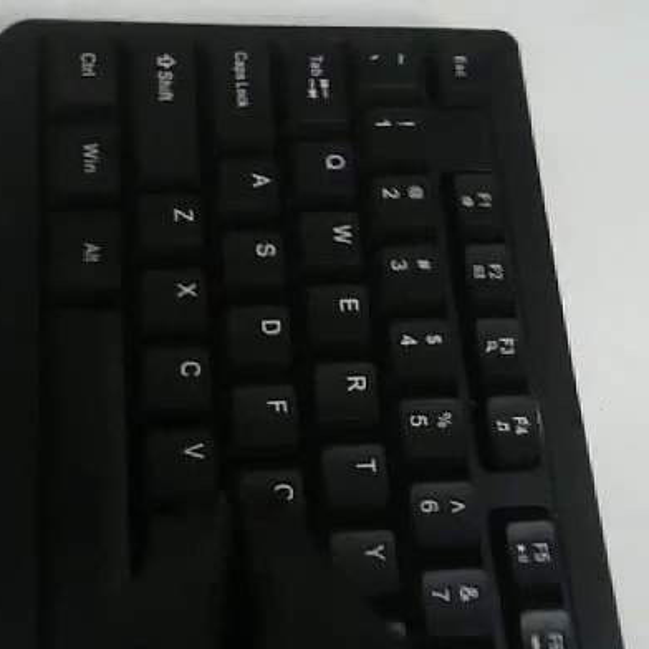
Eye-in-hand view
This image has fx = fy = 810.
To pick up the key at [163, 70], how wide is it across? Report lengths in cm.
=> Roughly 1.5 cm.
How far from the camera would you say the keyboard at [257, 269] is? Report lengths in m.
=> Roughly 0.189 m.
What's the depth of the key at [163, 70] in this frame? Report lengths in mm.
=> Roughly 200 mm.
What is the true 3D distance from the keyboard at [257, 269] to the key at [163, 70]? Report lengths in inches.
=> Roughly 2.2 in.
